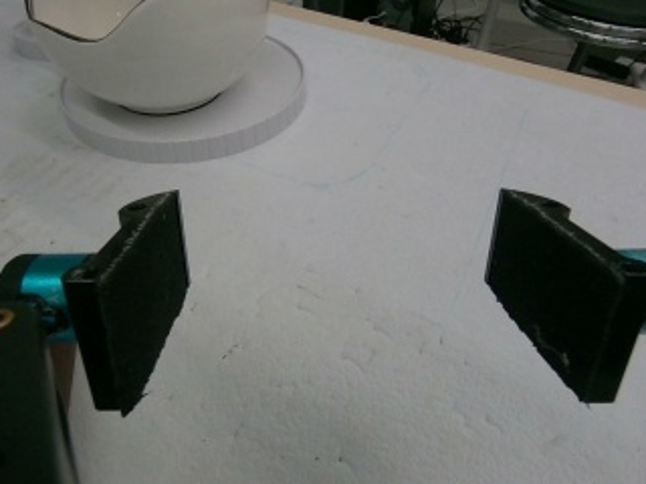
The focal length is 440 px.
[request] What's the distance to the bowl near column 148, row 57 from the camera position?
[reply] about 8.4 in
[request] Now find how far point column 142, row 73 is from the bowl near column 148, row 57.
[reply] about 0.5 in
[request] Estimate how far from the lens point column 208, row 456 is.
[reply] about 5.8 in
